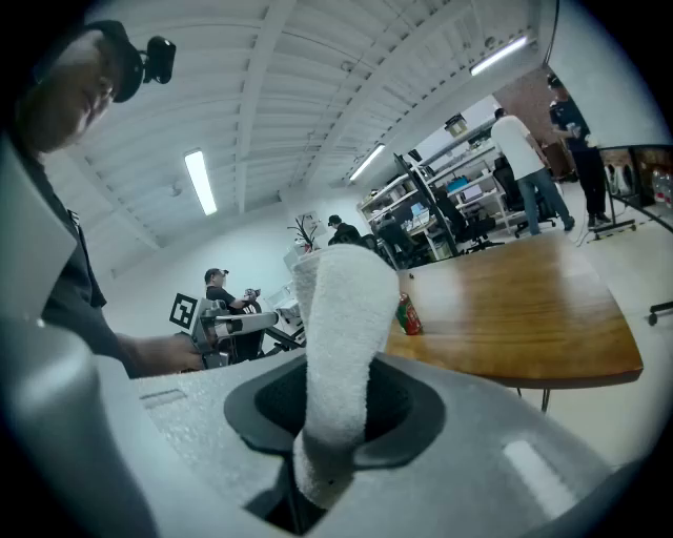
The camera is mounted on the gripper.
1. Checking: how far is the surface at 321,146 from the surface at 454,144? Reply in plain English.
The vector from the surface at 321,146 to the surface at 454,144 has a length of 8.1 feet.
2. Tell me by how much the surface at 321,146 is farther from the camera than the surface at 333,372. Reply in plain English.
Behind the surface at 333,372, at a greater camera distance, sits the surface at 321,146, by 7.6 feet.
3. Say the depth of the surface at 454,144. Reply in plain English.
In camera coordinates, the surface at 454,144 has a depth of 6.8 feet.
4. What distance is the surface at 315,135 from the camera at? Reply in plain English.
The image puts the surface at 315,135 at a depth of 6.9 feet.
